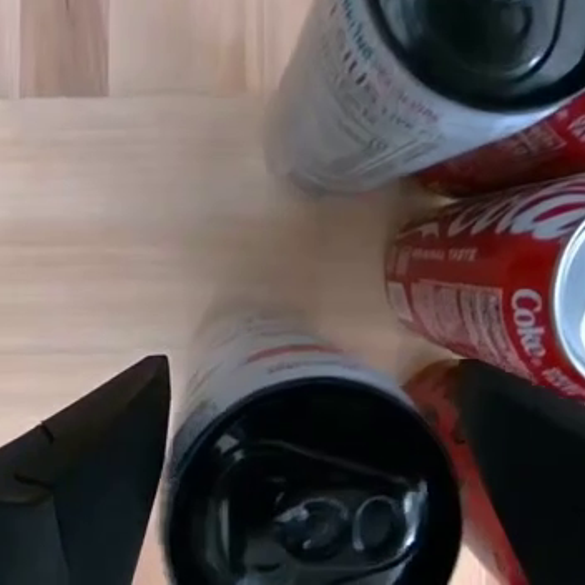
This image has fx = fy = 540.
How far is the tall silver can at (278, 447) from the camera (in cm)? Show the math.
Actual span ~ 4.6 cm
Edges: (170, 447), (439, 447)
Apparent span = 439 - 170 = 269 px
Distance = focal length * actual span / apparent span = 540 * 4.6 / 269 = 9.2 cm
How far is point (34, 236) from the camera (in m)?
0.236
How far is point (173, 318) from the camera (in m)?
0.246
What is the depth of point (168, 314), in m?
0.246
